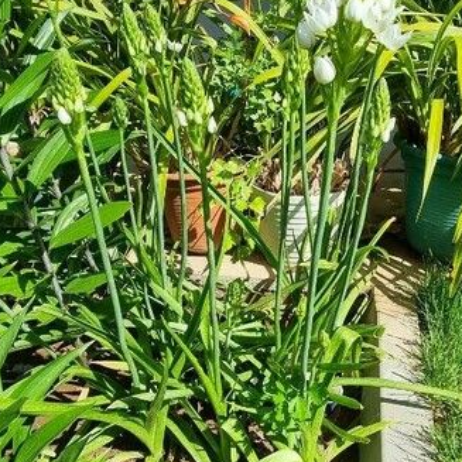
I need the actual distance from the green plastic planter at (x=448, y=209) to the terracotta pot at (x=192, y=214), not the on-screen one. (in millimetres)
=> Best guess: 562mm.
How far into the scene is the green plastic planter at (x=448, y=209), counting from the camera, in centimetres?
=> 158.6cm from the camera.
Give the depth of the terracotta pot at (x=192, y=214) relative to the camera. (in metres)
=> 1.678m or so.
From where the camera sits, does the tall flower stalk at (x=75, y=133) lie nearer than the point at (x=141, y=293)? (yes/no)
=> Yes
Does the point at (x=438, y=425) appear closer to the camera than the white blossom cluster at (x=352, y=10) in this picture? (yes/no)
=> No
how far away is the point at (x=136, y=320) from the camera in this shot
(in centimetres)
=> Around 124.1cm.
